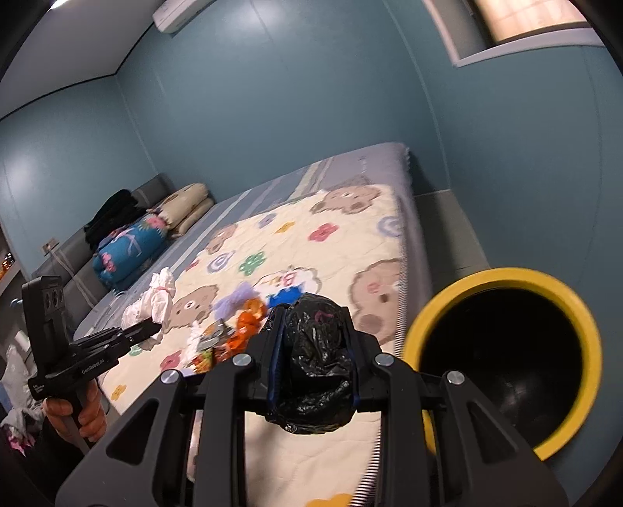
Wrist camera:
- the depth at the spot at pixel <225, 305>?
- Roughly 528 millimeters from the viewpoint.
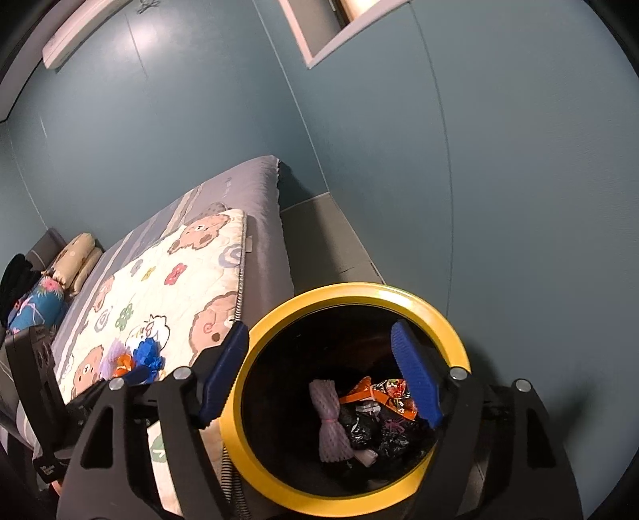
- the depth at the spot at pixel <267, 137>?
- Roughly 1497 millimeters from the viewpoint.
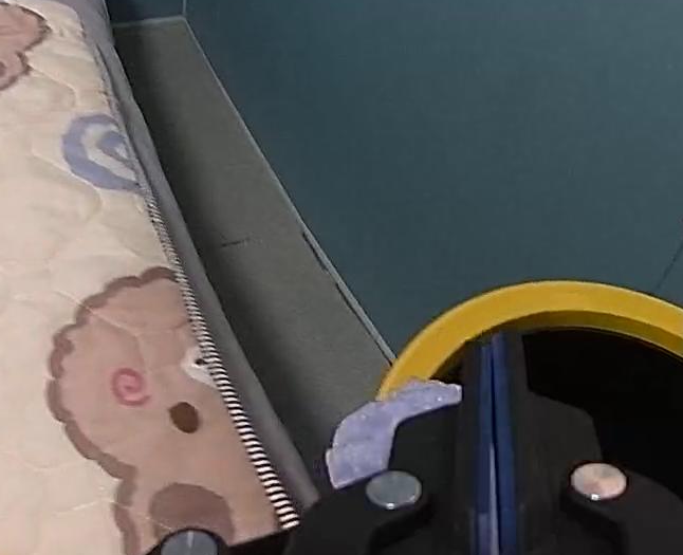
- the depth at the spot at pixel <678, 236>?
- Roughly 469 millimeters from the viewpoint.
